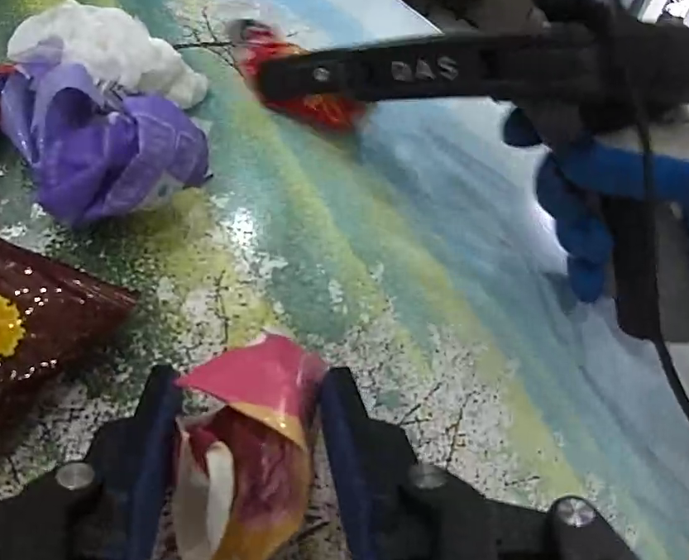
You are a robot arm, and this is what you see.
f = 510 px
In this picture, how far from the camera is pixel [213, 159]?
Answer:
It's about 18.9 cm away.
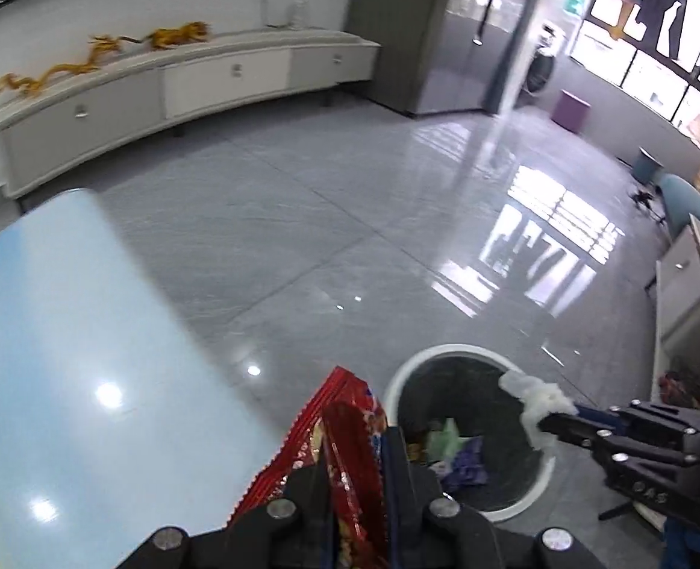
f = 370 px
In this picture, how far from the camera is pixel [645, 151]?
Answer:
It's about 243.9 cm away.
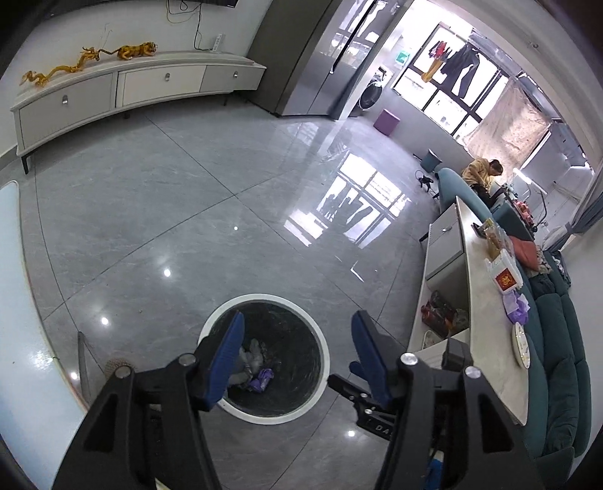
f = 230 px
In this picture, how far from the camera is pixel [405, 235]?
Answer:
It's about 143.2 cm away.
